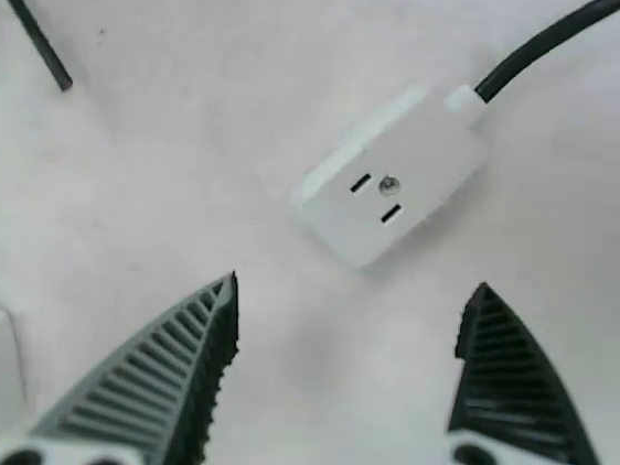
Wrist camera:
Does the white plug at pixel (401, 166) fit in 0.06 metres of space side to side?
Answer: Yep.
How long is the white plug at pixel (401, 166), measured along its longest visible side, in m? Number only.
Answer: 0.058
